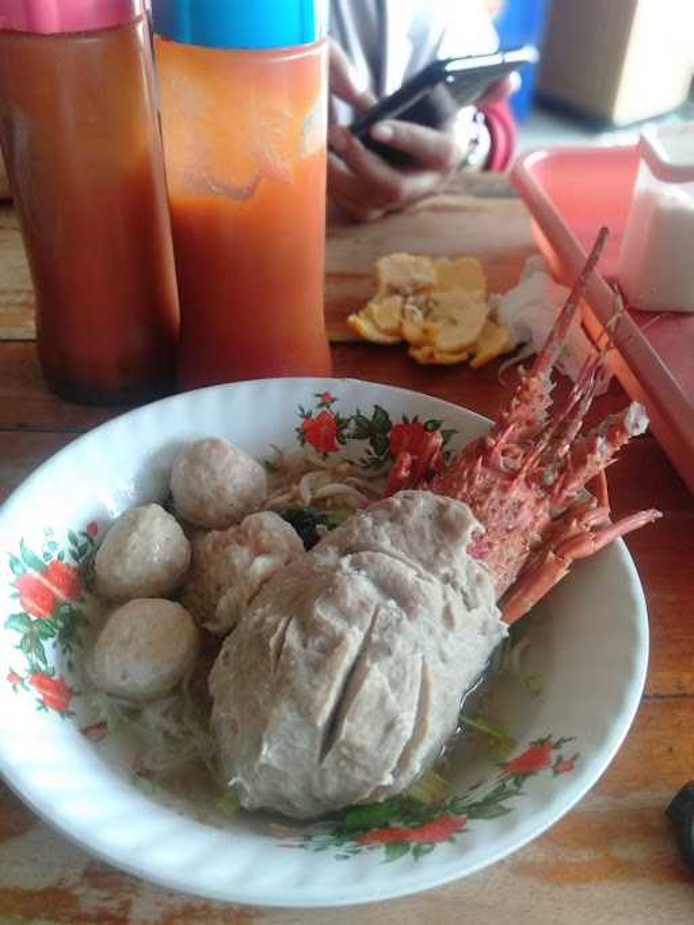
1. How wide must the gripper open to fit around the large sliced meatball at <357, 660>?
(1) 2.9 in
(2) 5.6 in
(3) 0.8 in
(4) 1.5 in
1
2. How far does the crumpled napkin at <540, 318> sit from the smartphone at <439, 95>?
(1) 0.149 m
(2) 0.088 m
1
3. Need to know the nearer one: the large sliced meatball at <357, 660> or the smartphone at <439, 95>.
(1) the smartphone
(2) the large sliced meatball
2
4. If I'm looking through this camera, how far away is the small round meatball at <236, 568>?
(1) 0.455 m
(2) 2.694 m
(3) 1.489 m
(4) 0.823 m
1
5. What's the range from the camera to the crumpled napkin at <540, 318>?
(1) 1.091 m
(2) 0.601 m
2
